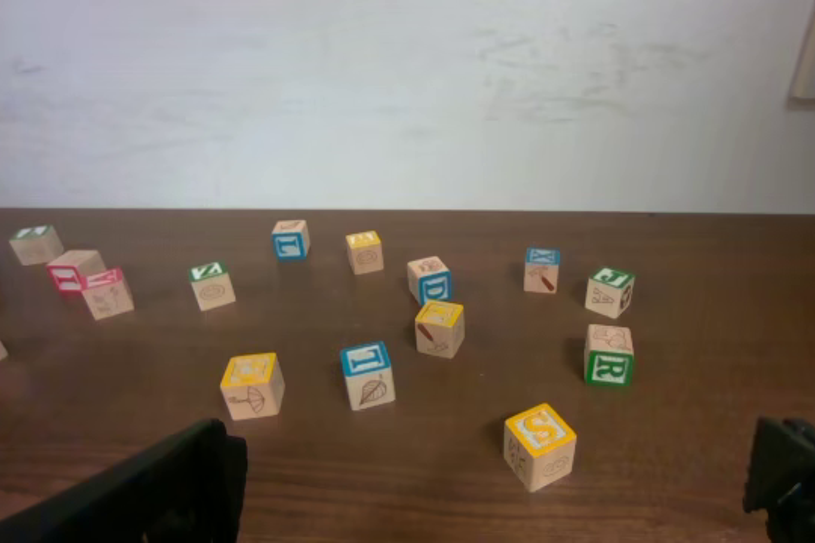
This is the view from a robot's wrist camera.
How much does the wrist need to advance for the fingertips to be even with the green R-sided cube located at <607, 361>? Answer: 20.9 cm more.
Tell me whether the green R-sided cube located at <607, 361> is left or right of the end effector. Answer: Should be right.
How far must the jaws travel forward to reach the level of the W-sided cube located at <365, 364>? Answer: The W-sided cube located at <365, 364> is 19.3 cm ahead.
how far sideways is the W-sided cube located at <365, 364> from the tool tip Answer: Looks like 7.0 cm left.
